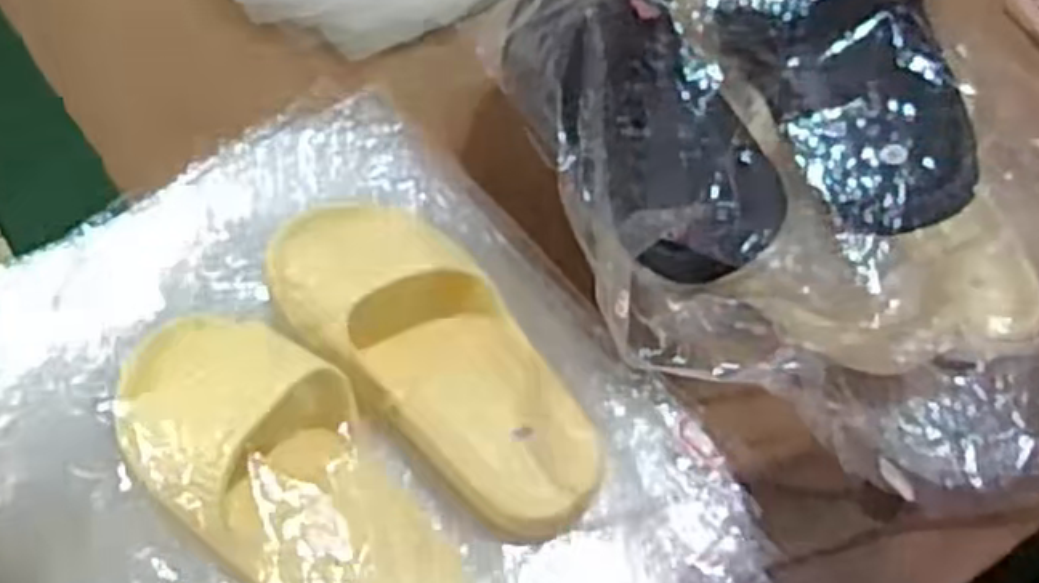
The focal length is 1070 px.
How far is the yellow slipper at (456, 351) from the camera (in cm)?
61.6
